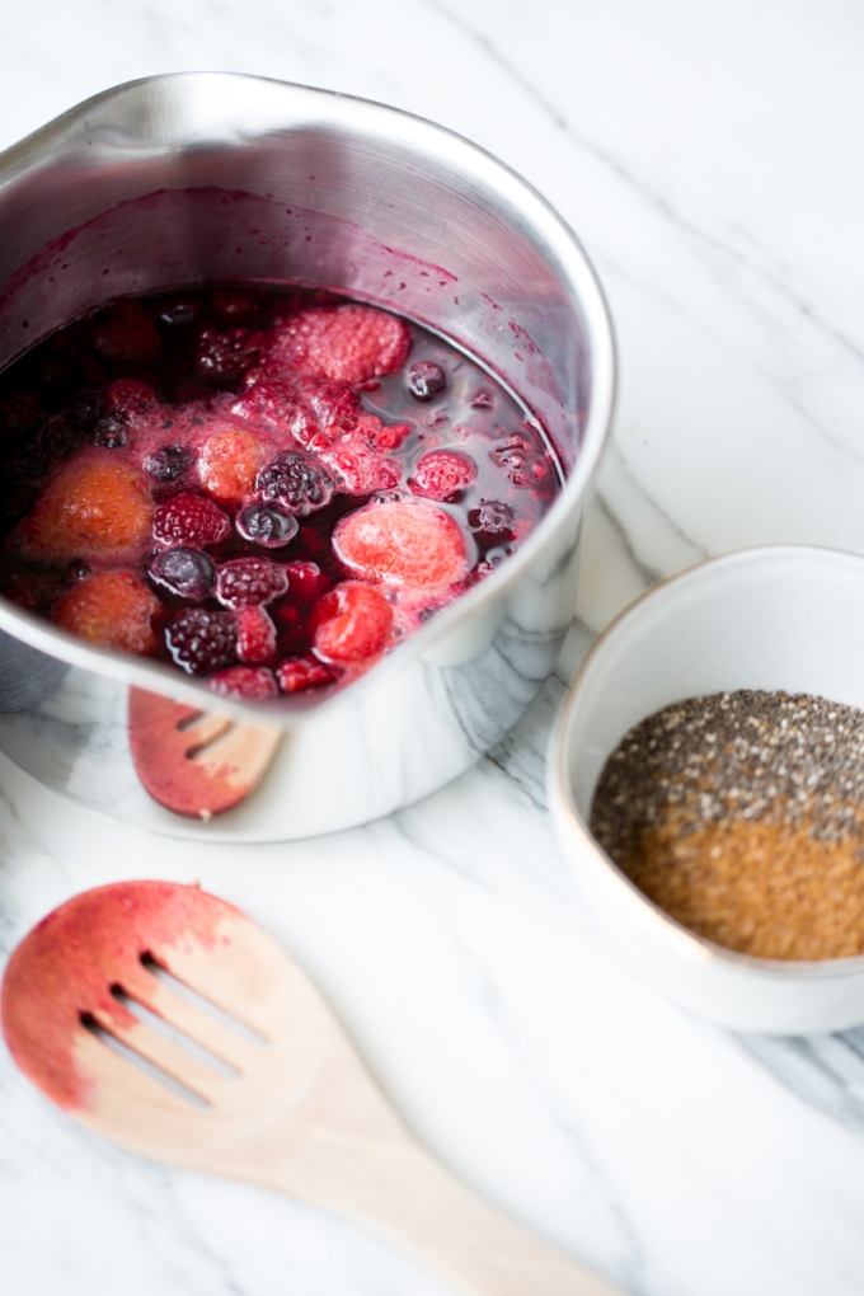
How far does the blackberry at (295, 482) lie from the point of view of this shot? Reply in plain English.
From the viewpoint of this photo, the blackberry at (295, 482) is 53 cm away.
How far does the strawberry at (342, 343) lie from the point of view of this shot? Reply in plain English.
From the viewpoint of this photo, the strawberry at (342, 343) is 55 cm away.
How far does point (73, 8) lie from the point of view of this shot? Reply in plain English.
From the viewpoint of this photo, point (73, 8) is 64 cm away.
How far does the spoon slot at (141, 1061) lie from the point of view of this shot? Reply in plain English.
From the viewpoint of this photo, the spoon slot at (141, 1061) is 48 cm away.
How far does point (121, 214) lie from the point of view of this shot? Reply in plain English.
From the viewpoint of this photo, point (121, 214) is 54 cm away.
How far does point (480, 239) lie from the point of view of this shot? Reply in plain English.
From the viewpoint of this photo, point (480, 239) is 53 cm away.
